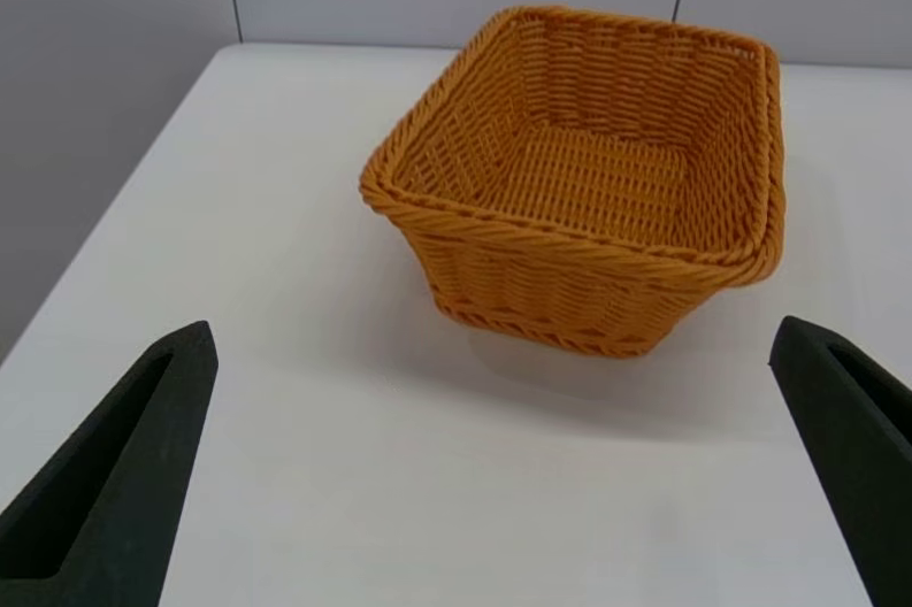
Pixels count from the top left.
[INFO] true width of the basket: 20.0 cm
